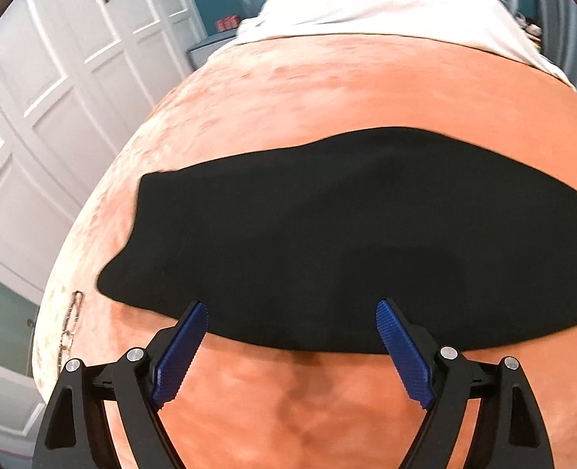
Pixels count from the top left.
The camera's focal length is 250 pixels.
Find the depth of the surface at (417, 129). (in centimeters) Return JSON. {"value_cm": 20.5}
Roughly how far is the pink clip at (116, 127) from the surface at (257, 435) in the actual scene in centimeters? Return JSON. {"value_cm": null}
what is distance between the surface at (321, 209) and the surface at (498, 321)
(in centimeters) Return JSON. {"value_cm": 16.8}
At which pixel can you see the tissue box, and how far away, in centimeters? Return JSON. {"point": null, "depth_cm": null}
Where in the image do you see an orange blanket, and how far from the camera (in centimeters)? Return JSON. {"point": [331, 90], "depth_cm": 33.6}
